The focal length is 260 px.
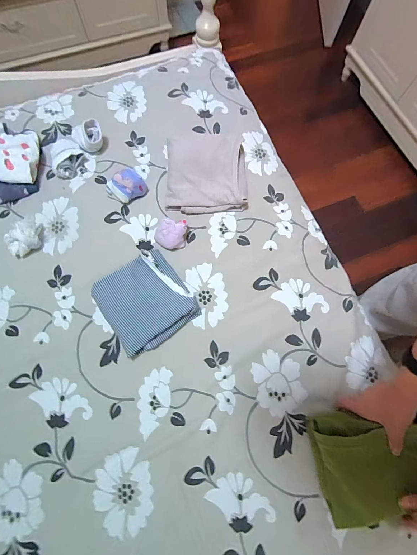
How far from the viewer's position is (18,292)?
58.9cm

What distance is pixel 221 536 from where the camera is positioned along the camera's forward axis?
18.54 inches

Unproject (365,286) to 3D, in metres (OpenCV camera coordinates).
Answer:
(0.675, 0.040, 1.138)

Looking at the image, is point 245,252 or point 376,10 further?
point 376,10

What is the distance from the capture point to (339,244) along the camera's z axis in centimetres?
127.7

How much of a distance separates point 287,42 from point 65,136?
1.746 metres

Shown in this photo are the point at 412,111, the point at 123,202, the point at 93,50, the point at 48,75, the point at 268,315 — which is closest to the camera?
the point at 268,315

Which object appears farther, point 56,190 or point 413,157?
point 413,157

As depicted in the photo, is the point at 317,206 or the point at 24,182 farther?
the point at 317,206

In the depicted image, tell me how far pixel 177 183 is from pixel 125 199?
0.134m

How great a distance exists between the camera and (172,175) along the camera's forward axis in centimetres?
64.8

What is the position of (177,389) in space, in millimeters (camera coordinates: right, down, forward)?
(-65, 236, 545)

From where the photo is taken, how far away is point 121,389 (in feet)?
1.769

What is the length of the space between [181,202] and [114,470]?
58.2cm

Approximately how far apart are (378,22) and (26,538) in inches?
89.78

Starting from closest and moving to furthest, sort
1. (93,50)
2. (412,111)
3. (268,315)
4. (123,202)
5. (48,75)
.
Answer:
(268,315) < (123,202) < (48,75) < (412,111) < (93,50)

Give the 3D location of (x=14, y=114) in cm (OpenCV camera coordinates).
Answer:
(-53.5, -44.7, 72.1)

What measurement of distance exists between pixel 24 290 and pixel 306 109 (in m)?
1.576

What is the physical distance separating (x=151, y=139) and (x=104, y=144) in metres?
0.127

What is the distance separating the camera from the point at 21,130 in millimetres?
680

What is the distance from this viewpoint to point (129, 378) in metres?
0.545

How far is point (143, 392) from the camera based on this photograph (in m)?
0.540

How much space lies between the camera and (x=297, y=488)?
48.7 cm
